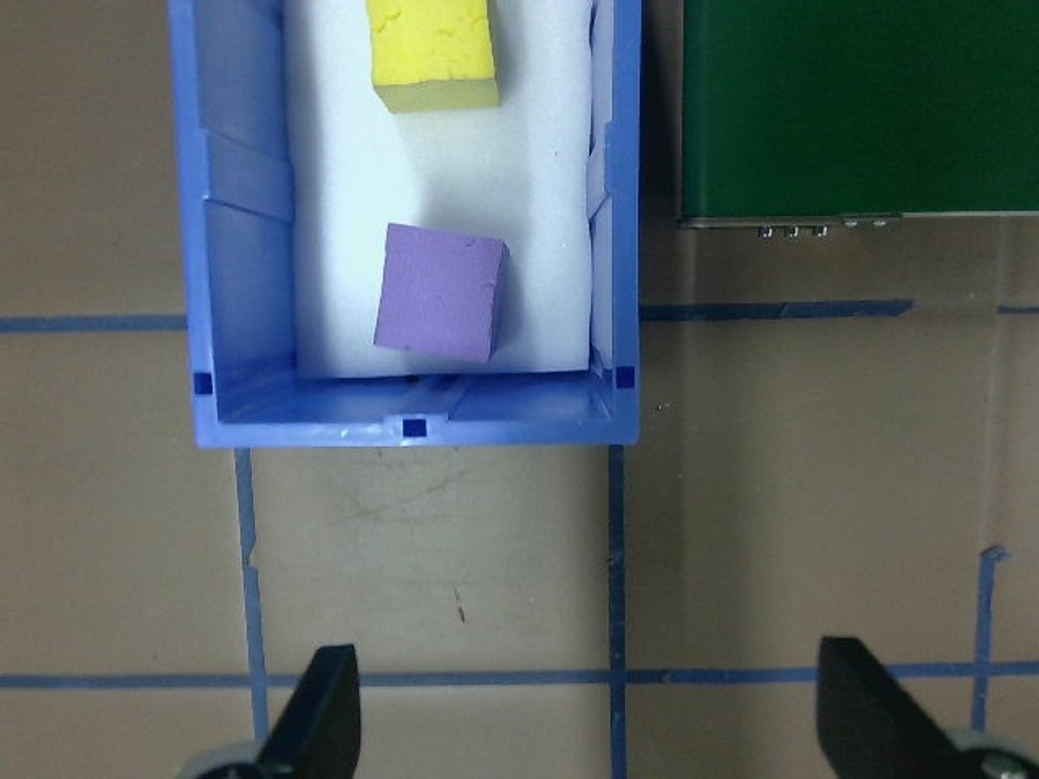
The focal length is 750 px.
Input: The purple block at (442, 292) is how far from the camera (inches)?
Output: 14.9 in.
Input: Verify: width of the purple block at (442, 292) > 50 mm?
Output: Yes.
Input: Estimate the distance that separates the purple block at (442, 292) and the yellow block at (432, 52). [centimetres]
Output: 11.6 cm.
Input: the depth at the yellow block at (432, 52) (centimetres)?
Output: 36.4 cm.
